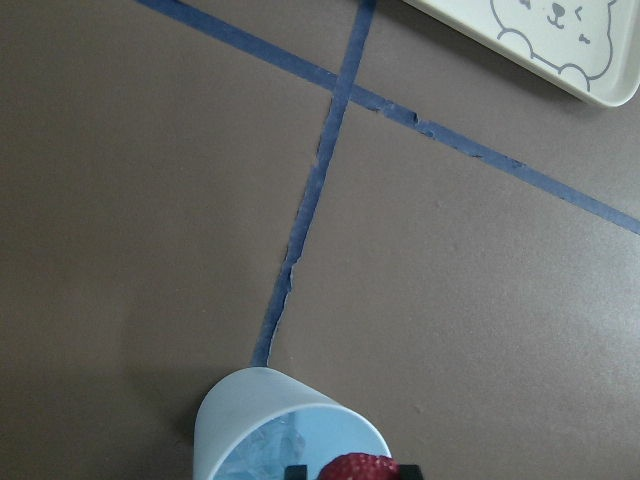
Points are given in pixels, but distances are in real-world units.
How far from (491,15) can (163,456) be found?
0.315 metres

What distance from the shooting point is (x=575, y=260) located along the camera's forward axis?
1.073ft

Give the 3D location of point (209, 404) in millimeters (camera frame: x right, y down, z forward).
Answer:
(-52, 76, 218)

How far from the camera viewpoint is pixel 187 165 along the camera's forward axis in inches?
9.02

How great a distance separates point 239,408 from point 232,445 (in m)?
0.027

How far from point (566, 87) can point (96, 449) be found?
0.347 m

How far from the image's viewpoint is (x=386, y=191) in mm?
270

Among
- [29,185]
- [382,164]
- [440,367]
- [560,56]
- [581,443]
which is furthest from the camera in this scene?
[581,443]

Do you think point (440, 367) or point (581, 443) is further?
point (581, 443)

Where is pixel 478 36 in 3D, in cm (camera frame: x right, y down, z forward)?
(9.5, -12.4, 27.9)

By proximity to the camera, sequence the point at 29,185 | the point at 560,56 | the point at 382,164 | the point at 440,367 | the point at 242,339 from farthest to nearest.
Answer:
1. the point at 560,56
2. the point at 440,367
3. the point at 382,164
4. the point at 242,339
5. the point at 29,185

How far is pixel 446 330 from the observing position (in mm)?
289

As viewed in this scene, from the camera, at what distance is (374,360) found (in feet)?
0.890

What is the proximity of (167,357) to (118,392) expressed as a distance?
2.7 centimetres

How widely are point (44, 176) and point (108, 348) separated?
84mm

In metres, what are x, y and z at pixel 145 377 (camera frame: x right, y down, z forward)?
(-0.085, 0.065, 0.225)

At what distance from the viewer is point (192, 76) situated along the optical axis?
8.98 inches

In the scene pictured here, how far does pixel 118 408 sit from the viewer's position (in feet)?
0.726

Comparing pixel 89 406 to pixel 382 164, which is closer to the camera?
pixel 89 406

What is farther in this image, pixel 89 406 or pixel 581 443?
pixel 581 443

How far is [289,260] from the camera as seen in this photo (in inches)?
9.84

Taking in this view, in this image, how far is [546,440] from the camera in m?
0.324

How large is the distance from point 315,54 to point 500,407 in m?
0.249
